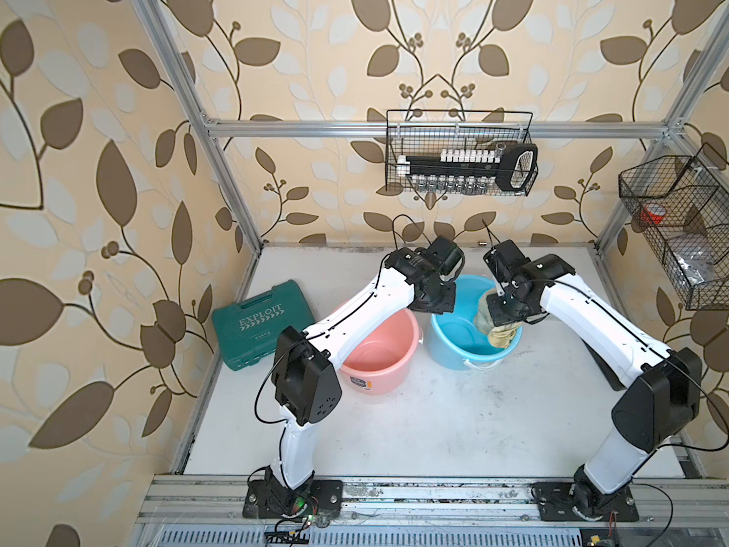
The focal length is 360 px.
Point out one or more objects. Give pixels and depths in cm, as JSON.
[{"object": "pink plastic bucket", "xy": [380, 366], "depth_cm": 76.2}, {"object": "black socket holder rail", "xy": [515, 165], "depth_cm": 85.0}, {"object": "green tool case", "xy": [247, 331], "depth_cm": 96.1}, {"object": "clear plastic bag", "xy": [697, 263], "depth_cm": 73.8}]
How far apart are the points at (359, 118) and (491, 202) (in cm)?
47.1
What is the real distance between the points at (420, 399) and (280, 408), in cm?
41.7
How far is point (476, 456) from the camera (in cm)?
81.9
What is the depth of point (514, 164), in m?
0.846
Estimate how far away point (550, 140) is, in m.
0.975
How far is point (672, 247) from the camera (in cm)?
72.5
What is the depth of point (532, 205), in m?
1.146
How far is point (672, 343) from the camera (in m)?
0.951
